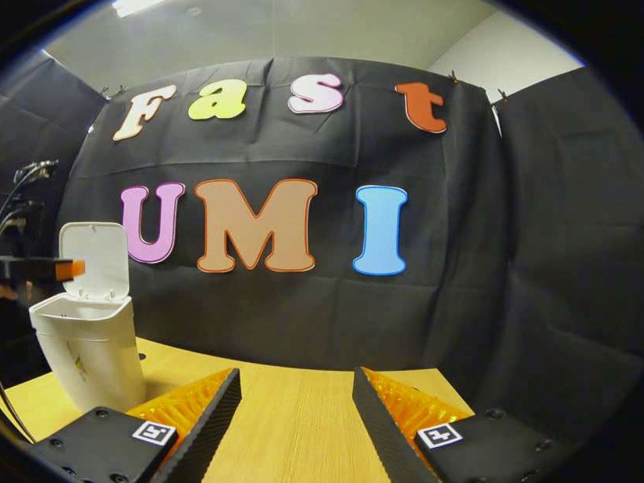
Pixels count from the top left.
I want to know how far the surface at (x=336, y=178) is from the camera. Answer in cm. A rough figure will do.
73 cm
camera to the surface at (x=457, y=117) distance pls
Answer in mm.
778 mm
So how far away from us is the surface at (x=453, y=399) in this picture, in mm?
531 mm
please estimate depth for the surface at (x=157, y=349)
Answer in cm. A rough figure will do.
66 cm
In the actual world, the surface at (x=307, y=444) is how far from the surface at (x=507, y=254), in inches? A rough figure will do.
35 in
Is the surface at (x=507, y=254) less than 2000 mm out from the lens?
Yes
